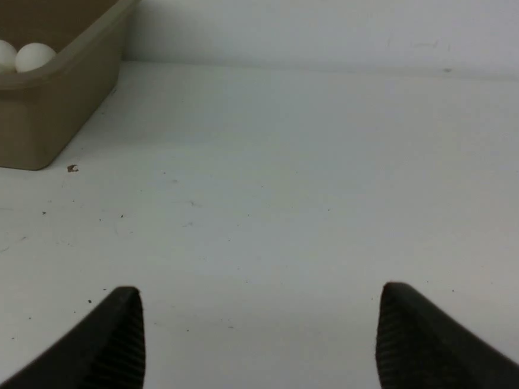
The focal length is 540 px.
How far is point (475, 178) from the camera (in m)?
0.427
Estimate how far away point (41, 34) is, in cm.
54.5
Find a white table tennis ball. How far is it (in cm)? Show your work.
Position in the image: (35, 55)
Edges: (15, 62), (52, 49)
Size in pixels = √((52 - 15)² + (62 - 49)²) = 39 px
Real size ≈ 3.6 cm
Distance from the camera = focal length × real size / size in pixels = 540 × 3.6 / 39 = 49.8 cm
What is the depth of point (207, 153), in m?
0.445
